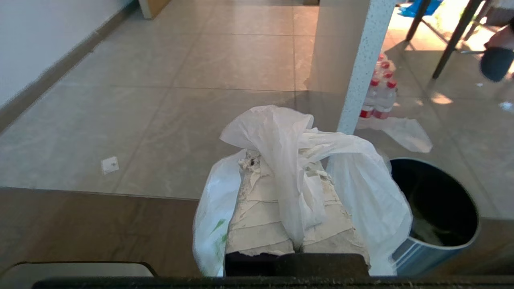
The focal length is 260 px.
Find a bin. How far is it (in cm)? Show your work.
Location: (445, 213)
Edge pixels: (434, 166), (436, 266)
Size in the image = sqrt((436 - 434)^2 + (266 - 166)^2) = 100 px
Actual size: about 20.5 cm
Distance from the camera = focal length * actual size / size in the image = 260 * 20.5 / 100 = 53.3 cm
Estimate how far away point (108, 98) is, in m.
1.25
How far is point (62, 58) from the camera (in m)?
1.38
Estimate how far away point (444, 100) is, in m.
1.27
